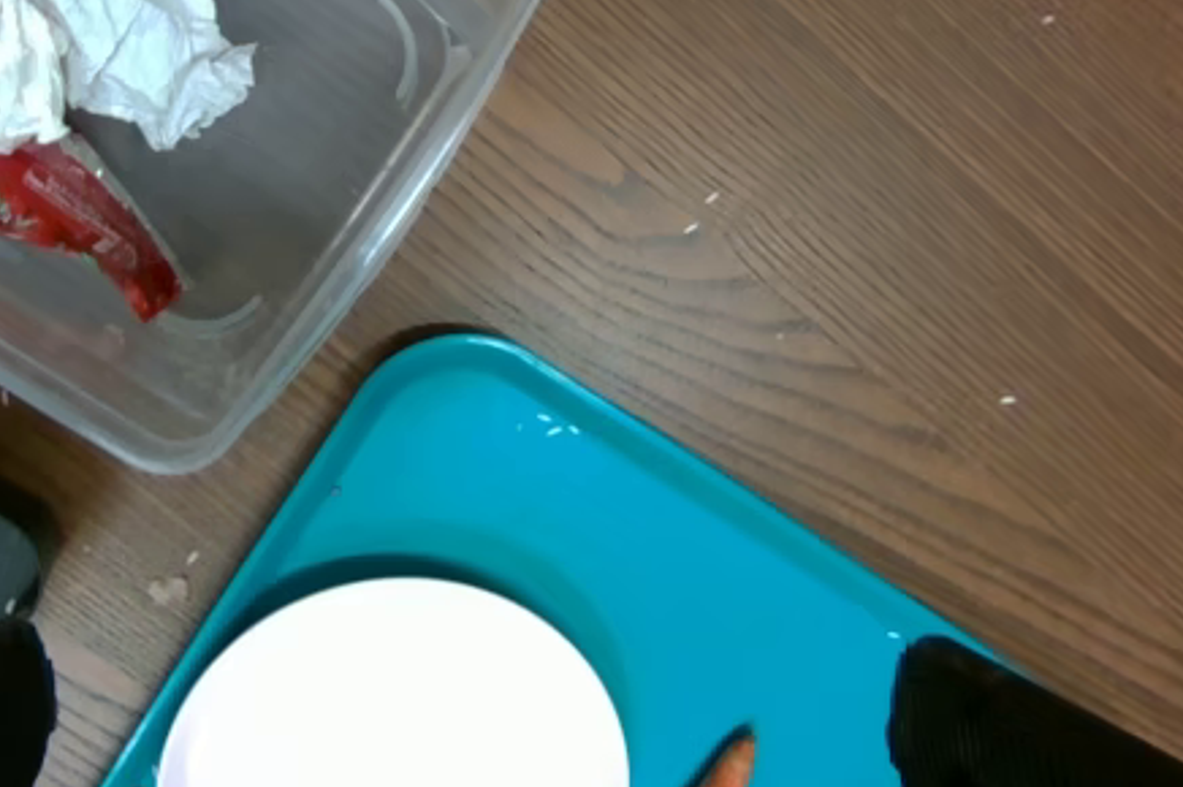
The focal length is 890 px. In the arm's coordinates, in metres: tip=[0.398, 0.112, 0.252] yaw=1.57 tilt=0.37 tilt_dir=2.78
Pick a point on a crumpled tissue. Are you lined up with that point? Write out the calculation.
Crumpled tissue: at (52, 4)
Going straight down, the gripper lands at: (384, 376)
Error right in the picture ≈ -0.106 m
Error up in the picture ≈ 0.125 m
Picture right, in the arm's axes = (cos(yaw), sin(yaw)) = (cos(1.57), sin(1.57)) = (0.001, 1.000)
Picture up, in the arm's axes = (-sin(yaw), cos(yaw)) = (-1.000, 0.001)
Move = error right × picture right + error up × picture up = -0.106 × (0.001, 1.000) + 0.125 × (-1.000, 0.001) = (-0.125, -0.106) m
Target = tip + move = (0.398, 0.112) + (-0.125, -0.106) = (0.273, 0.006) m
Distance to move = √((-0.125)² + (-0.106)²) = 0.164 m
Lined up (within 0.02 m)? 0.164 ≥ 0.02, so no
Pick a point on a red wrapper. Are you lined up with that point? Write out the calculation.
Red wrapper: at (14, 194)
Going straight down, the gripper lands at: (384, 376)
Error right in the picture ≈ -0.123 m
Error up in the picture ≈ 0.066 m
Picture right, in the arm's axes = (cos(yaw), sin(yaw)) = (cos(1.57), sin(1.57)) = (0.001, 1.000)
Picture up, in the arm's axes = (-sin(yaw), cos(yaw)) = (-1.000, 0.001)
Move = error right × picture right + error up × picture up = -0.123 × (0.001, 1.000) + 0.066 × (-1.000, 0.001) = (-0.066, -0.123) m
Target = tip + move = (0.398, 0.112) + (-0.066, -0.123) = (0.332, -0.011) m
Distance to move = √((-0.066)² + (-0.123)²) = 0.140 m
Lined up (within 0.02 m)? 0.140 ≥ 0.02, so no
